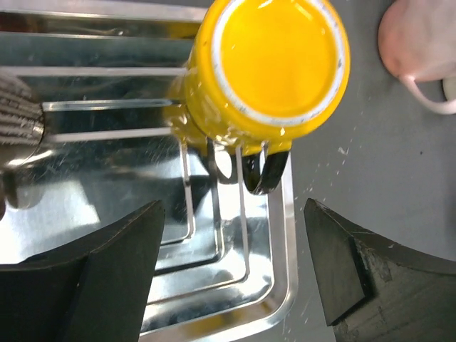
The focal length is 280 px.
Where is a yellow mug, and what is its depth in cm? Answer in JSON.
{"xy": [266, 78], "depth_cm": 13.7}
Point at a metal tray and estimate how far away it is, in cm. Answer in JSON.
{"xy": [225, 281], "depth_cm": 23.2}
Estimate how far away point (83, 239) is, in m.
0.093
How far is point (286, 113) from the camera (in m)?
0.140
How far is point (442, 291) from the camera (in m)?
0.050
